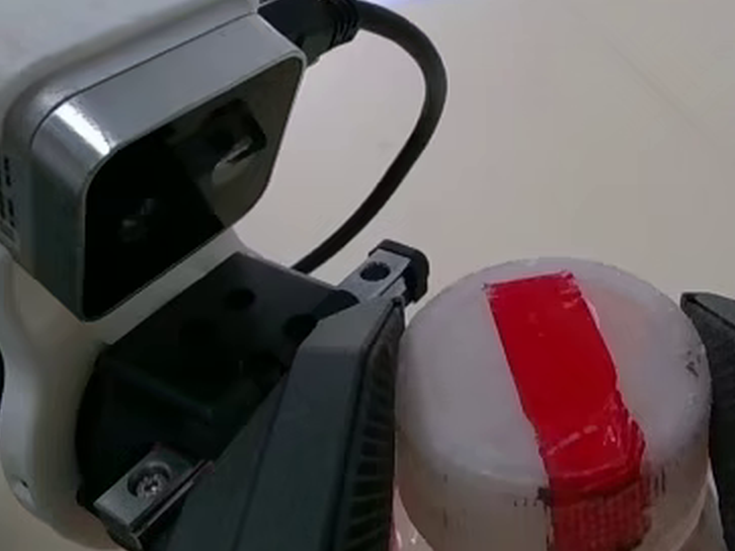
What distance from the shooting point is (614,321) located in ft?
0.297

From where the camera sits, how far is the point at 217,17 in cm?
12.0

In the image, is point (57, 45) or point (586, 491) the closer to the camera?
point (586, 491)

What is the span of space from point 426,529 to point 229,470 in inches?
1.24

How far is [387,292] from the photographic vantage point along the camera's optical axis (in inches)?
6.58

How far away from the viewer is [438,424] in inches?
3.40

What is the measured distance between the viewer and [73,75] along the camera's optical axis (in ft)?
0.350

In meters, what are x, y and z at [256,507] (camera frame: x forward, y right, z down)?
(0.065, -0.009, 0.018)

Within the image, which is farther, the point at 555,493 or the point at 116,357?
the point at 116,357

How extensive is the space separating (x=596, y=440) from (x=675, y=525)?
0.047ft

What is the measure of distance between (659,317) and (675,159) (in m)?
0.392

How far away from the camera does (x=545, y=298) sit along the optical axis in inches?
3.74

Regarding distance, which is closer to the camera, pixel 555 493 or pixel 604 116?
pixel 555 493

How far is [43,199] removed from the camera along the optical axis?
0.361 feet

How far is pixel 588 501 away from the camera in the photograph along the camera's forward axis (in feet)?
0.256

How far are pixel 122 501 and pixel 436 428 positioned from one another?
2.92 inches

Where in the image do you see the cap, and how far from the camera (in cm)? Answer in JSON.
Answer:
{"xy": [547, 450], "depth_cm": 8.0}

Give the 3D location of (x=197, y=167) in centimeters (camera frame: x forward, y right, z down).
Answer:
(12.4, -2.5, -1.6)
